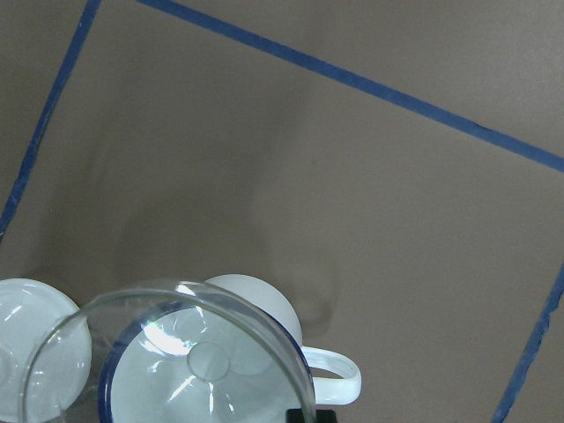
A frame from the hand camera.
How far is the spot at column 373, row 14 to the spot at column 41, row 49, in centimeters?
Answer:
roughly 24 centimeters
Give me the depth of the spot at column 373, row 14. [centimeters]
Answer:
roughly 29 centimeters
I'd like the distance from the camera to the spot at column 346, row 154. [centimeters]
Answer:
roughly 29 centimeters
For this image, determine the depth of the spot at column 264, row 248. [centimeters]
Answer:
roughly 30 centimeters
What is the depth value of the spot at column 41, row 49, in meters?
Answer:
roughly 0.30 meters
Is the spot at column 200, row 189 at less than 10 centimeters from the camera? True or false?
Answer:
false
